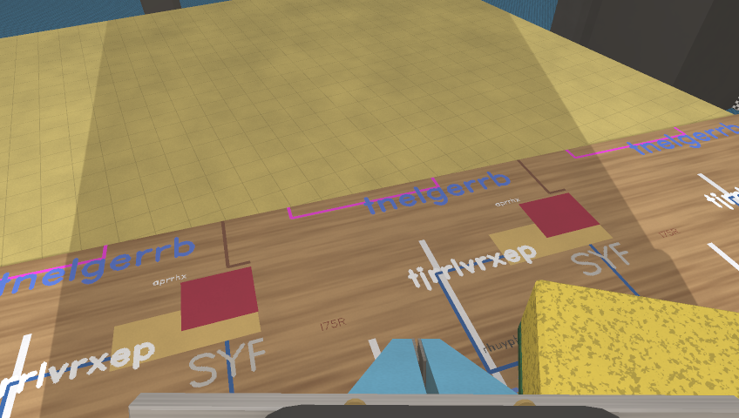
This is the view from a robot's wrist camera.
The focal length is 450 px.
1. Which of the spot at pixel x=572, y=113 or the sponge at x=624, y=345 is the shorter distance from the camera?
The sponge at x=624, y=345.
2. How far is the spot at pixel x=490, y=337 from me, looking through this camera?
0.20 metres.
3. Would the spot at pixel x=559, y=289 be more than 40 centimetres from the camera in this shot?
Nope.
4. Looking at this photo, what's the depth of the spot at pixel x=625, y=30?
1.35 metres.
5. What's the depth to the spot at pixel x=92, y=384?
0.19 metres.
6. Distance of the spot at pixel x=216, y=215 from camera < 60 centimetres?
Yep.
